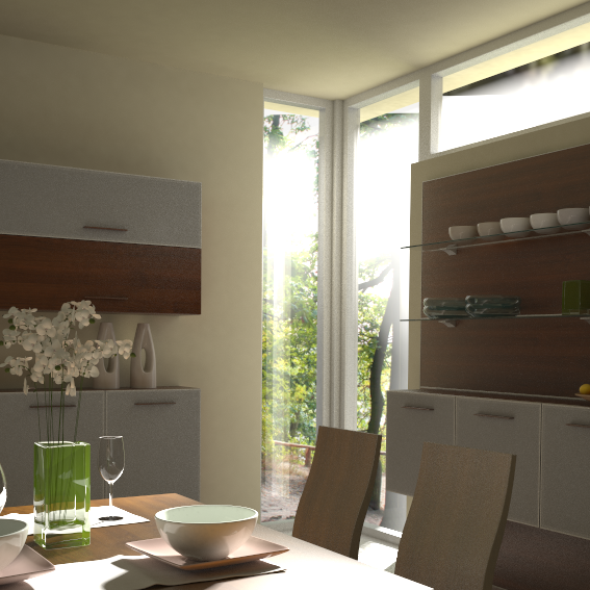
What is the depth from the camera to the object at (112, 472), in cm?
259.5
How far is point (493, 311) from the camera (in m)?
4.680
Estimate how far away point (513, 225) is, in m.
4.540
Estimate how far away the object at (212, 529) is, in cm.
211.1
